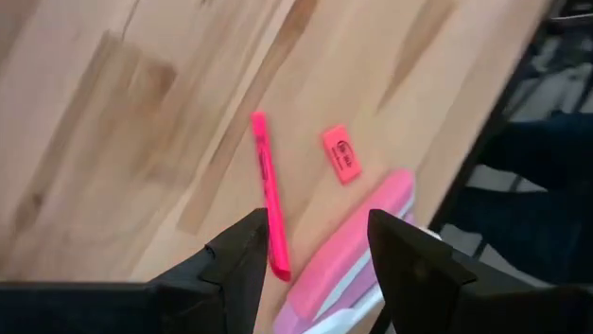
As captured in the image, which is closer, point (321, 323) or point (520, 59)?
point (321, 323)

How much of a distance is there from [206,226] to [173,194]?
0.035 metres

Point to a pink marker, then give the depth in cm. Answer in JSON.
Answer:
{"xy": [269, 191], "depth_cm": 23.6}

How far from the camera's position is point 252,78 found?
21.7 cm

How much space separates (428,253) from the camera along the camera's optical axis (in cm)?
7.2

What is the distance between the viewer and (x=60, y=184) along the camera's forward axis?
183mm

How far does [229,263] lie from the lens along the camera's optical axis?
65 millimetres

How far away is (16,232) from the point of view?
0.589 ft

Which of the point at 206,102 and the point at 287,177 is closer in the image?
the point at 206,102

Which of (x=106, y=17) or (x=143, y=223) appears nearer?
(x=106, y=17)

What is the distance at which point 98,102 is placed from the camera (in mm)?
183

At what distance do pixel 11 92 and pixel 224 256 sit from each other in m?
0.181

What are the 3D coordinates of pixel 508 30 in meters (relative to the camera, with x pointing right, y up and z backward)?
(0.217, 0.140, -0.313)

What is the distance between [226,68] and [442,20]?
20.1 centimetres

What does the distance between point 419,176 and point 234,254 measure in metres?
0.274

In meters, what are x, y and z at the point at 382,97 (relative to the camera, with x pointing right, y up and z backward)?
(0.075, 0.060, -0.267)

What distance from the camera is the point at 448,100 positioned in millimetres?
300

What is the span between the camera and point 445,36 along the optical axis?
281 millimetres
